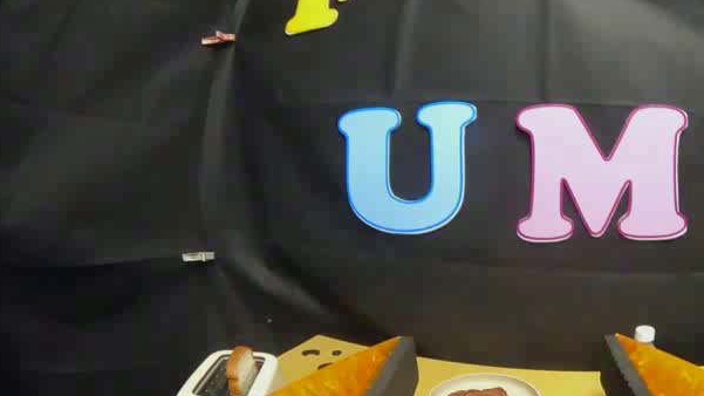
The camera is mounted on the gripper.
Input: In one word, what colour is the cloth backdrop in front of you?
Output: Black
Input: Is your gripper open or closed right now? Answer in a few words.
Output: It is open.
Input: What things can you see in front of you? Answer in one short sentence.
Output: I can see a toaster with bread in it, a plate with brown food, a white cap, two small clips and colourful cutout letters on a dark cloth.
Input: am i right that the spot at pixel (515, 165) is further from camera than the browned bread slice at pixel (238, 371)
Yes or no?
Output: yes
